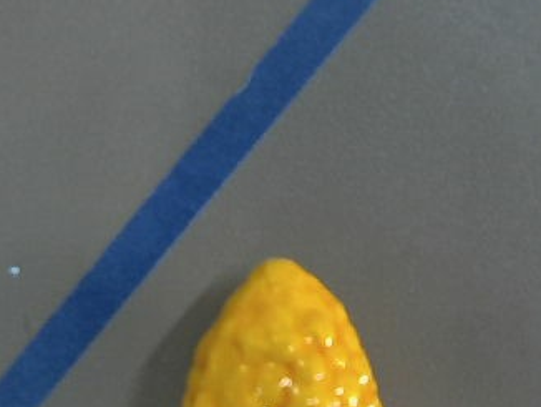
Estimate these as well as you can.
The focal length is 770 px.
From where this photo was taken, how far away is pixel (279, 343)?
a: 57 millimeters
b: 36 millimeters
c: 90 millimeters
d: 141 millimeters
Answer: d
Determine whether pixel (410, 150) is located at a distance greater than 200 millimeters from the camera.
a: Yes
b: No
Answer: b
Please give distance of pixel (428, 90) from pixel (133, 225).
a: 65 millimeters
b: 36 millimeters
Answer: a
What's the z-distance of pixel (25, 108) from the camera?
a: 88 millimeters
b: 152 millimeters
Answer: b
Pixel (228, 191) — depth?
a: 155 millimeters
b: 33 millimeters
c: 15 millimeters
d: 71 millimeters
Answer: a
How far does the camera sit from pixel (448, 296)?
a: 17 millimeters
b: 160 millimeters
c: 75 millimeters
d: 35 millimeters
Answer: b
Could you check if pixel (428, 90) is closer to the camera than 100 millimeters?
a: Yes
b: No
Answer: b
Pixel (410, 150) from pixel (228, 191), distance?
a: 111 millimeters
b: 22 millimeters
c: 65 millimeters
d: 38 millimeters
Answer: d
